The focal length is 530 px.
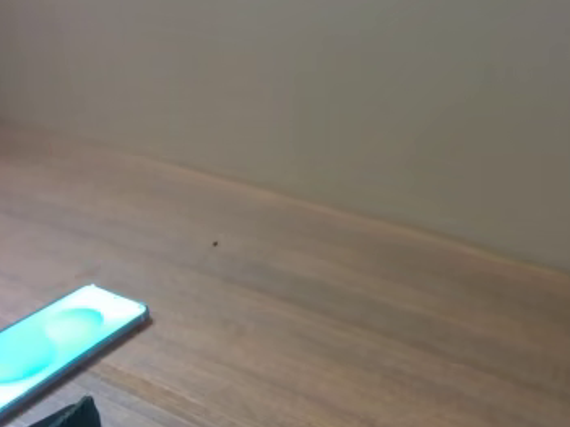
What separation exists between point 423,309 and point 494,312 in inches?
2.76

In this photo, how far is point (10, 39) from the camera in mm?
877

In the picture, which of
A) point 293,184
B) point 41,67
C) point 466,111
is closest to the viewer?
point 466,111

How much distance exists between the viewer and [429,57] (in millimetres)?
568

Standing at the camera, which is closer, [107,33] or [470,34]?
[470,34]

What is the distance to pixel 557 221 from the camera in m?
0.550

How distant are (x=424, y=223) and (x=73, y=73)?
56.6 cm

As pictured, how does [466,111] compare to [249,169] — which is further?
[249,169]

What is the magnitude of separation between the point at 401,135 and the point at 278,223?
0.178m

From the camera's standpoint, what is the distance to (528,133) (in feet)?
1.767

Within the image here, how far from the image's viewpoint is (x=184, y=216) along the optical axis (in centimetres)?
63.0

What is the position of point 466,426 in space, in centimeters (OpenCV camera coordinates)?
(12.4, 14.6, 34.1)

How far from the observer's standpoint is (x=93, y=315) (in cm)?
42.5

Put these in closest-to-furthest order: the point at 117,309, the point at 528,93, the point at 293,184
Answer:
the point at 117,309 → the point at 528,93 → the point at 293,184

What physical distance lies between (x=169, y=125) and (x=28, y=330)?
428mm

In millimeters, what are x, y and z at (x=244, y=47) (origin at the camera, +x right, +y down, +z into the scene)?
(-47, -206, 680)

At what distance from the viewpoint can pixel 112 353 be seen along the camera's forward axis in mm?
397

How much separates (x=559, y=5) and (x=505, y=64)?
0.072 m

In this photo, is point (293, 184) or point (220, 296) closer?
point (220, 296)

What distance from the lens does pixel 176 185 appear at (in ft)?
2.366

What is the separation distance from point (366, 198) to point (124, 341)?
35.3 cm

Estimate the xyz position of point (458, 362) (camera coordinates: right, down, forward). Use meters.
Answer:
(0.140, 0.120, 0.404)

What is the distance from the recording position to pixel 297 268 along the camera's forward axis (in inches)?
21.00
